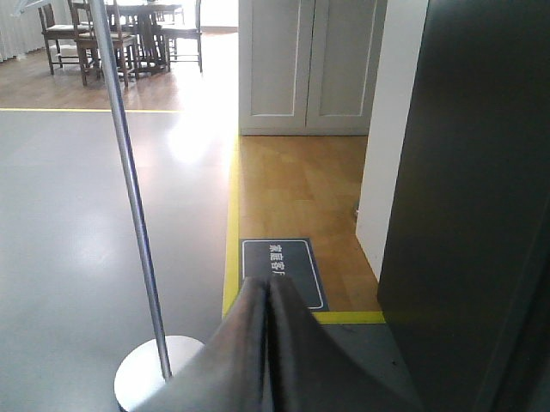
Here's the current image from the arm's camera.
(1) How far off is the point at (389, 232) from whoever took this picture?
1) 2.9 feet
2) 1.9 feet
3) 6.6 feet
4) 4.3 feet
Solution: 4)
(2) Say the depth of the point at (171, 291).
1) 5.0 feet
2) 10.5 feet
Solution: 1)
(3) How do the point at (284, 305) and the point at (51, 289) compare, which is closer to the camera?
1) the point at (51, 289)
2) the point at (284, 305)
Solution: 2)
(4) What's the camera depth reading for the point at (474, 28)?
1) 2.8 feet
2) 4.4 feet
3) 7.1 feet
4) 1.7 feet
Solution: 1)
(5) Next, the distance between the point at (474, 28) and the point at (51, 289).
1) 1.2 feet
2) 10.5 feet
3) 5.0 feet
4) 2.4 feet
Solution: 3)
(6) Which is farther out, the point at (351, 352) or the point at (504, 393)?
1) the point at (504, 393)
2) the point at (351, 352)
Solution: 2)
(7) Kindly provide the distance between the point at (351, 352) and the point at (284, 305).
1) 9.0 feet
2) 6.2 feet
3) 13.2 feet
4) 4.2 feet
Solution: 4)
